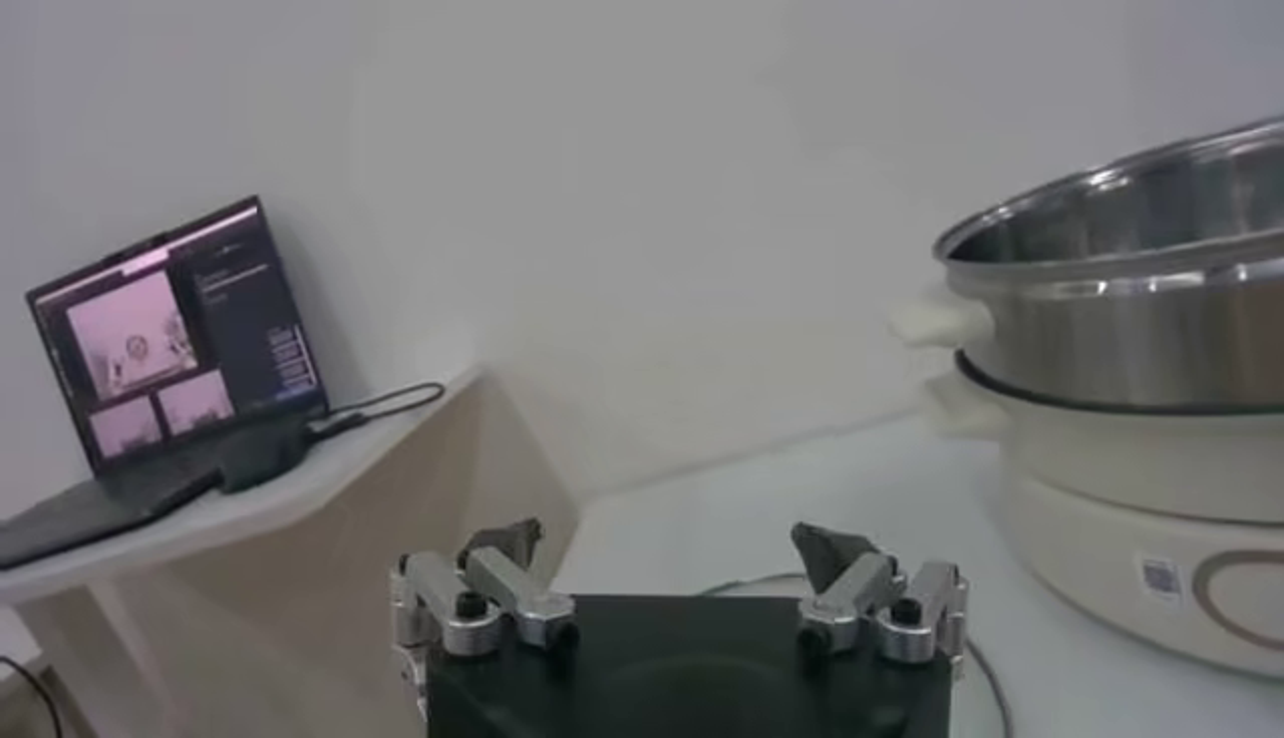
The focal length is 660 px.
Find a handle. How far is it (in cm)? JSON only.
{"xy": [943, 321], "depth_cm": 36.3}
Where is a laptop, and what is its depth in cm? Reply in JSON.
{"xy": [171, 325], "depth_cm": 76.1}
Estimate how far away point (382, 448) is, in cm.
54.6
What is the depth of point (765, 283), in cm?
69.1
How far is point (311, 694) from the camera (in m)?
0.92
